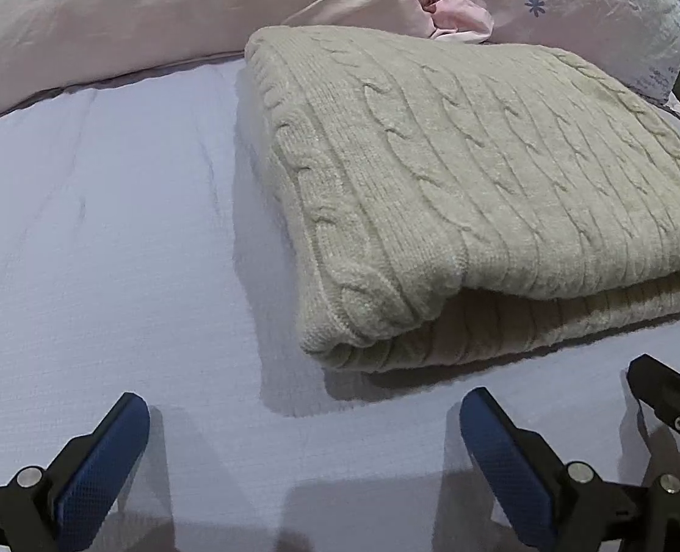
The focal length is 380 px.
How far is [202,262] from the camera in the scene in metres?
0.146

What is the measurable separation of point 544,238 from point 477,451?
0.220 ft

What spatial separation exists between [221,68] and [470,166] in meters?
0.233

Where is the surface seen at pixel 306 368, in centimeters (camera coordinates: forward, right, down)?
(12.4, -1.1, 3.1)

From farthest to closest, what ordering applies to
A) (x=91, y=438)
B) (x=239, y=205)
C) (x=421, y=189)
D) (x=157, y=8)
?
1. (x=157, y=8)
2. (x=239, y=205)
3. (x=421, y=189)
4. (x=91, y=438)

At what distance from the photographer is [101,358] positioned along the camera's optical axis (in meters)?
0.117

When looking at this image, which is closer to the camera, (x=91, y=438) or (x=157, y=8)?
(x=91, y=438)

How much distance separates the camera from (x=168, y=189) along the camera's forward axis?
0.559 ft

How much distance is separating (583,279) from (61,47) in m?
0.375

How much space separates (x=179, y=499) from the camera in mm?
93

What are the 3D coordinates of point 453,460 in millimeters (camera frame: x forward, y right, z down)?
(108, 38, 59)

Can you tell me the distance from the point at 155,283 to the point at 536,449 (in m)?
0.143

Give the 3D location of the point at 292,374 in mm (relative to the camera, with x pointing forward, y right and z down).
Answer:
(122, -16, 33)

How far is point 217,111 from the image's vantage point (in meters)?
0.215

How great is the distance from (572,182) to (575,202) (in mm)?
13

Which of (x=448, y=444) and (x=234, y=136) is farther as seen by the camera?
(x=234, y=136)

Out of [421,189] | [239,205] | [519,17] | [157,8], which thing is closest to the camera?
[421,189]

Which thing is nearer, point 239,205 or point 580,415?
point 580,415

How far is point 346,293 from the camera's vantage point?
3.53 inches

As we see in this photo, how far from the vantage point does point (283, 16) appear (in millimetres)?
253

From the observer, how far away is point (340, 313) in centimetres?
9.0

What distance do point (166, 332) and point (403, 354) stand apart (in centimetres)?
8.4

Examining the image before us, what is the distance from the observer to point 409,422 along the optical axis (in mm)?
115
